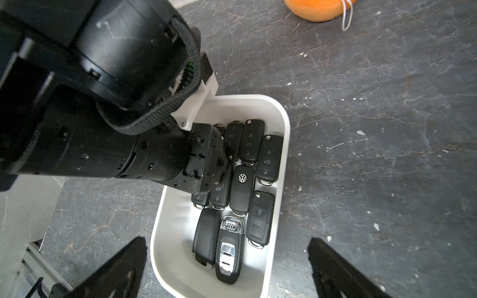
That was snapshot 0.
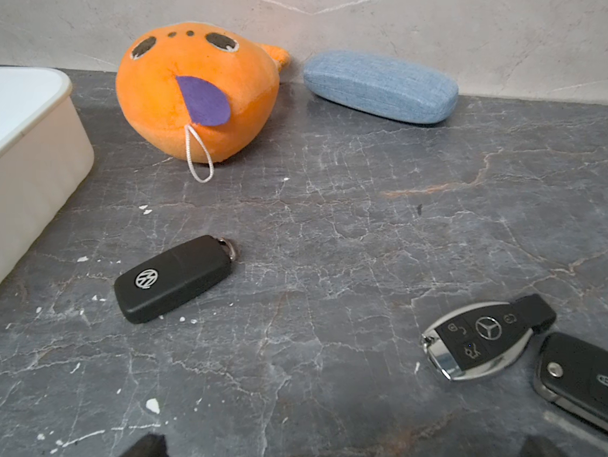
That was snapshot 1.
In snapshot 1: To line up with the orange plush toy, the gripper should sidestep left.
